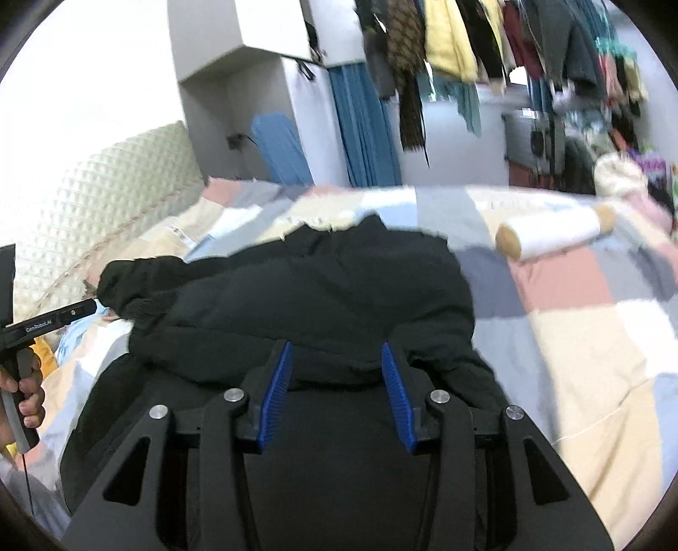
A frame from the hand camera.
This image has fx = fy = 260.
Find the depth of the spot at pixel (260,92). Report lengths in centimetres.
119.1

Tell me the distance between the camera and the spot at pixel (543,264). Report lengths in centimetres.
36.3

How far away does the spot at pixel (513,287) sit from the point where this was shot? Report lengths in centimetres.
34.4

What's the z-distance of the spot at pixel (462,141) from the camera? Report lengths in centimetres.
175.7

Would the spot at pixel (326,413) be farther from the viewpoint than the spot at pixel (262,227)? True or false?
False

